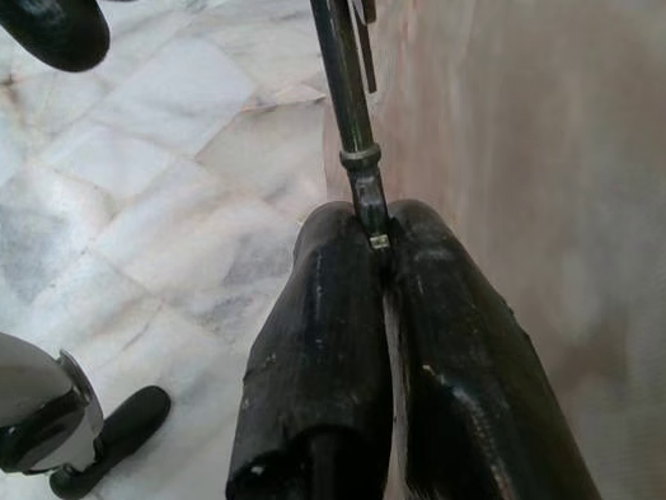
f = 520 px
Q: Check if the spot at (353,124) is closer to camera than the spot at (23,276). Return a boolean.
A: true
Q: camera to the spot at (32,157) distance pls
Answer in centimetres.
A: about 110.6 centimetres
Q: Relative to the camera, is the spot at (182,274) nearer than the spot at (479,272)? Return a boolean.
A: false
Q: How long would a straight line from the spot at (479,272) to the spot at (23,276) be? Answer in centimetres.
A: about 107.3 centimetres
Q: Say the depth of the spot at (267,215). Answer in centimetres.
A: about 103.1 centimetres
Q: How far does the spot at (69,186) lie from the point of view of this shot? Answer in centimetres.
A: about 106.7 centimetres
